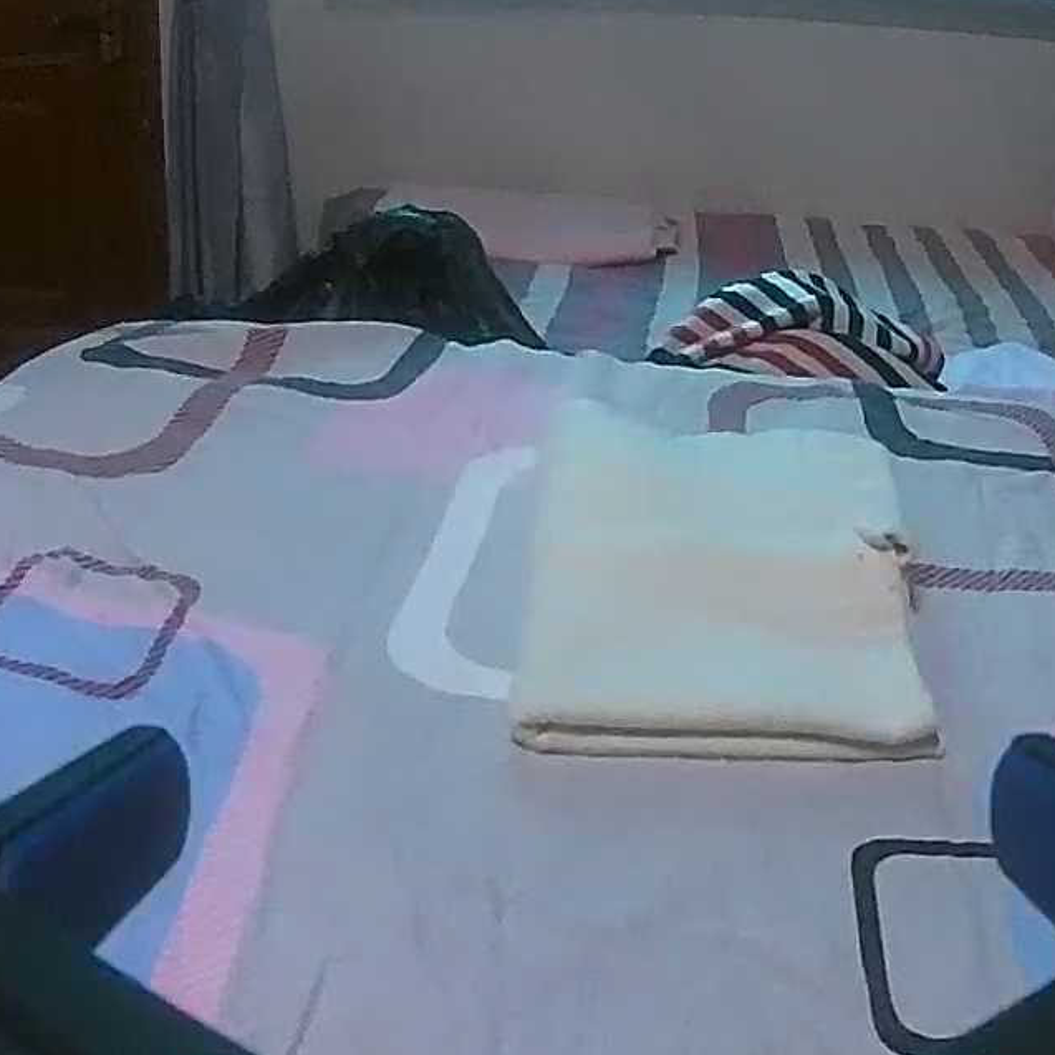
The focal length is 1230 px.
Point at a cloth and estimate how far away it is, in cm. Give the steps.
Position in the image: (789, 322)
Opposite edges: (690, 312), (928, 336)
Apparent span = sqrt((928 - 690)**2 + (336 - 312)**2) = 239 px
Physical span ~ 26.9 cm
Depth = focal length * physical span / apparent span = 1230 * 26.9 / 239 = 138.4 cm
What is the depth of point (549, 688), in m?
0.51
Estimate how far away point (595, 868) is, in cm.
43.8
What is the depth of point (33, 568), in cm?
56.5
